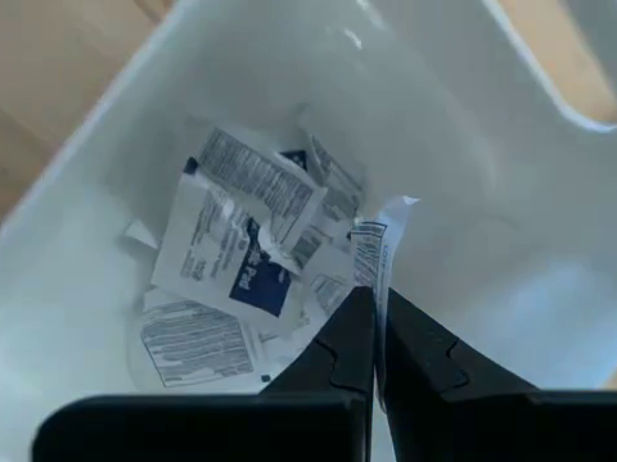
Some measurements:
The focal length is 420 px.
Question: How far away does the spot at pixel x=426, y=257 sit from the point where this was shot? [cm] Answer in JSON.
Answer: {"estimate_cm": 17.8}

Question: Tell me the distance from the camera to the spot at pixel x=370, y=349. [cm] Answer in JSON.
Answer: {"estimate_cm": 7.1}

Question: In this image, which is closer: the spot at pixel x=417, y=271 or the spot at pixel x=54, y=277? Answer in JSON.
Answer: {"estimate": "spot at pixel x=54, y=277"}

